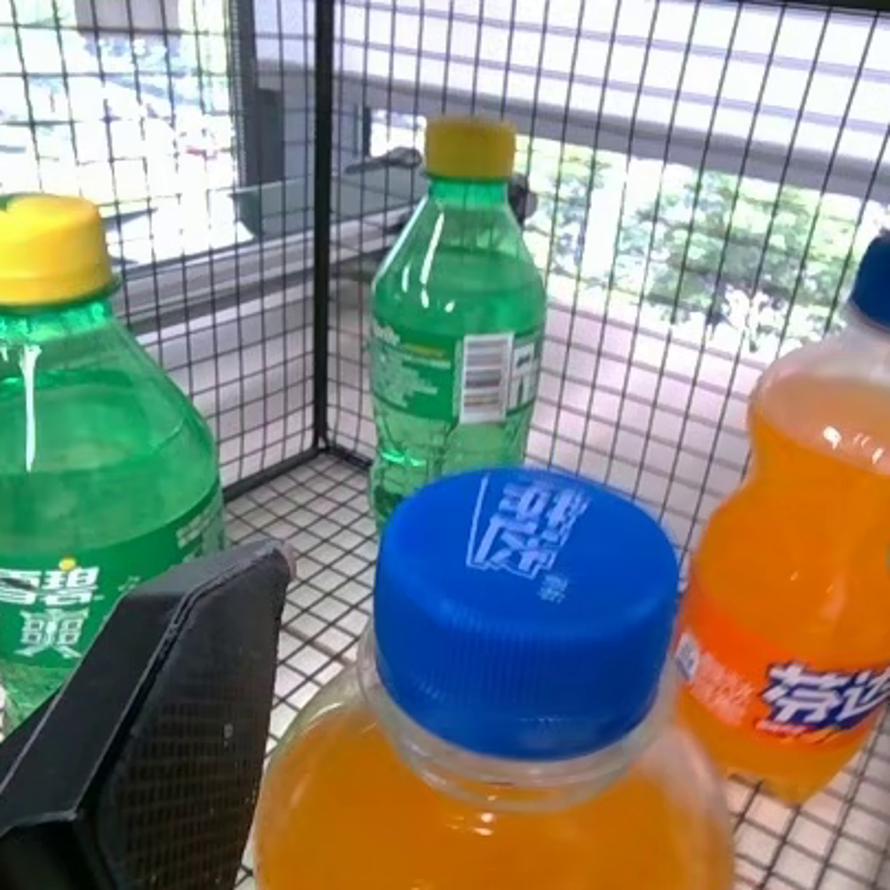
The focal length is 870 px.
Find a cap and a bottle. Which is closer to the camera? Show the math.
Cap: at (521, 581), depth ≈ 7.8 cm
Bottle: at (69, 471), depth ≈ 17.3 cm
Depths: 7.8 < 17.3
Answer: cap
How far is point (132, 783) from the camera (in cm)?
6.3
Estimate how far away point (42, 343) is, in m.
0.168
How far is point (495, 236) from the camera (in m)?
0.286
